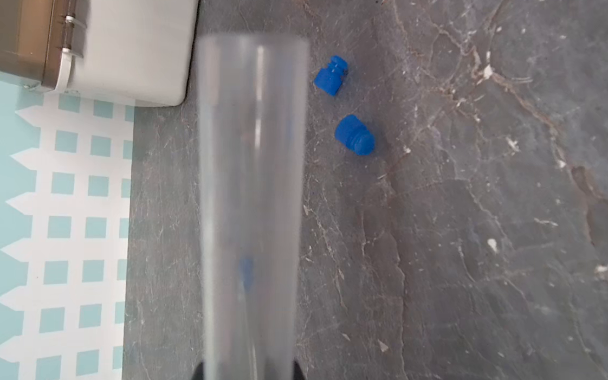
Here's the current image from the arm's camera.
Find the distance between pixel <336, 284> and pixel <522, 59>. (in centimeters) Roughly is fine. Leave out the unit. 14
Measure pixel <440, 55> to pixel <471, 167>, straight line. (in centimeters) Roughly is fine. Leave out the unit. 6
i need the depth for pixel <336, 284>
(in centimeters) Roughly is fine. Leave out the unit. 23
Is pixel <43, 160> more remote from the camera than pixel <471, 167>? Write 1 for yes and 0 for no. 1
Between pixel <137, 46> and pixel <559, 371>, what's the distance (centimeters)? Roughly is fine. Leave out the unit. 38
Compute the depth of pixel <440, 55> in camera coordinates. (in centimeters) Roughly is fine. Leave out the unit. 19
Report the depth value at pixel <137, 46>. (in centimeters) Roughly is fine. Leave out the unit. 34
